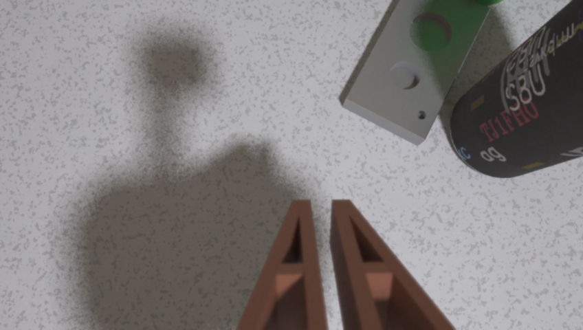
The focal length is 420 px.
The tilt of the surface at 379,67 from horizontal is 0 degrees.
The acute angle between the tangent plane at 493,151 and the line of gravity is 0 degrees.
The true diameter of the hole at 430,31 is 0.9 inches.
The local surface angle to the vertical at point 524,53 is 0 degrees.
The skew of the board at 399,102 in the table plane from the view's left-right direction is 61 degrees.
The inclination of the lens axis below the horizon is 79 degrees.
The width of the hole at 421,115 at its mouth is 0.2 inches.
